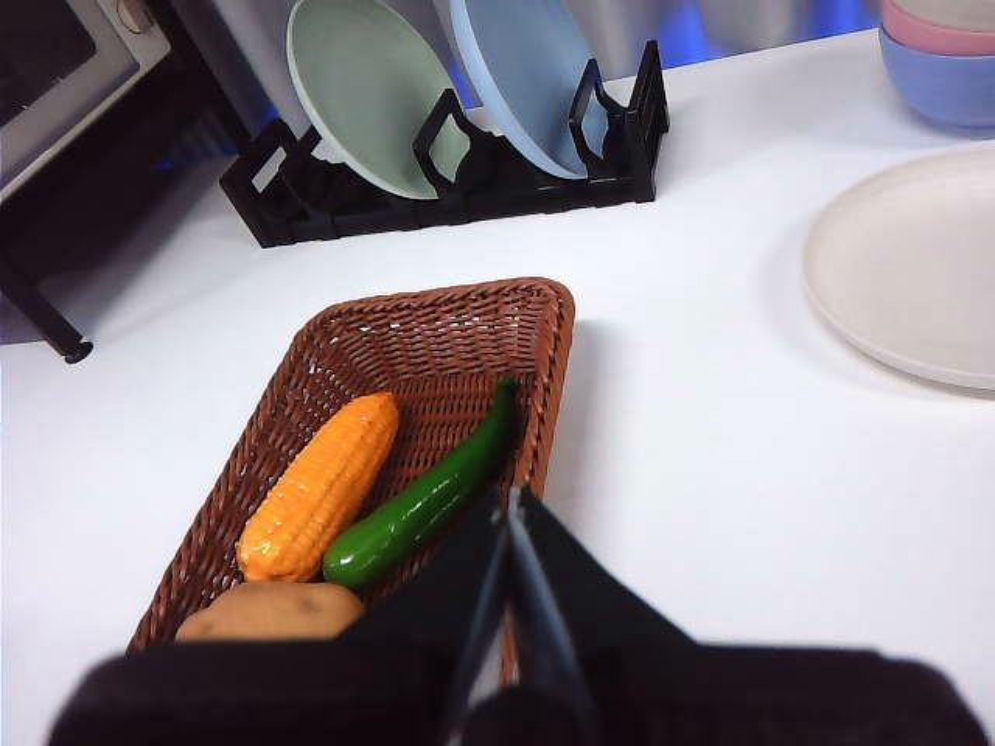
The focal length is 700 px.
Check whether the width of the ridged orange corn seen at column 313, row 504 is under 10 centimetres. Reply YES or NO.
YES

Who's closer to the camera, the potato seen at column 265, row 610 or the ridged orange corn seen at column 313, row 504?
the potato

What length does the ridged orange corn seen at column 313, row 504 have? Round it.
13 centimetres

